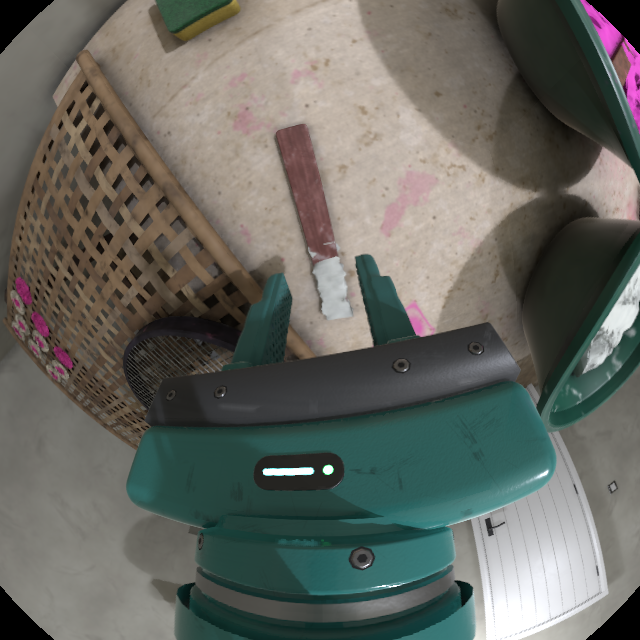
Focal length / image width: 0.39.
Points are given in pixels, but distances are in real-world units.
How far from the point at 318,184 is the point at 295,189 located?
2.2cm

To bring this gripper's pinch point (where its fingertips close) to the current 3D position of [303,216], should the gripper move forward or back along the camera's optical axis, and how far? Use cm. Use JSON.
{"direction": "forward", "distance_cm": 7.3}

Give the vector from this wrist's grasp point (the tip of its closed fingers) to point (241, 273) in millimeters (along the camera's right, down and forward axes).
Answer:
(-78, -20, 83)

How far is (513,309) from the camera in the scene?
0.941ft

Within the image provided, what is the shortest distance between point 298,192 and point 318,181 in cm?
2.1

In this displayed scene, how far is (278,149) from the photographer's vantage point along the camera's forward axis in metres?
0.190

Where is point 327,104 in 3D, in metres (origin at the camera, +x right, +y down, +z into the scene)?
(0.007, -0.191, 0.164)

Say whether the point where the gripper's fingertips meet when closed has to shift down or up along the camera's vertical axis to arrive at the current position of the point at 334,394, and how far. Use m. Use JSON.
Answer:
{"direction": "down", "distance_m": 0.043}

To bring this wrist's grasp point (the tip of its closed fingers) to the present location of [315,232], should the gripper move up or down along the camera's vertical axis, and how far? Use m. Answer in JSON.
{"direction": "up", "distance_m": 0.059}

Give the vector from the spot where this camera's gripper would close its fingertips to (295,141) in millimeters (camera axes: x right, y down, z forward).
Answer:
(-23, -131, 31)

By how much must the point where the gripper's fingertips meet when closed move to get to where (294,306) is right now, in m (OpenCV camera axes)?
(-0.031, 0.010, 0.140)

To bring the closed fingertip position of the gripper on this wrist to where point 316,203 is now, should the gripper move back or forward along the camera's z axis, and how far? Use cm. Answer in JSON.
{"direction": "forward", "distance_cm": 6.6}

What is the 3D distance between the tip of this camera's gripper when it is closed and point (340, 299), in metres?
0.126

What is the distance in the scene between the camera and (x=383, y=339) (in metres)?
0.085

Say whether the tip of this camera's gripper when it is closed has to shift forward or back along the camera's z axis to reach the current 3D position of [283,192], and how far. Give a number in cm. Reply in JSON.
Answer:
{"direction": "forward", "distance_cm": 6.4}

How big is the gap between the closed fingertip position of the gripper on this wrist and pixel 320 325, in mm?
160

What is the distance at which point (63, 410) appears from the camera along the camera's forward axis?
650 mm

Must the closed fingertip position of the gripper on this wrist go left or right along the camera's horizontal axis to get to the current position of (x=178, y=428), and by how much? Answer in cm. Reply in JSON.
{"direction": "left", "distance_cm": 4.2}

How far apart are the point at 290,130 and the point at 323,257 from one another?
0.426 feet

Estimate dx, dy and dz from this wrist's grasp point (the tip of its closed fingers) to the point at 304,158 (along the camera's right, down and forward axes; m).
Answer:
(-0.015, -0.118, 0.040)
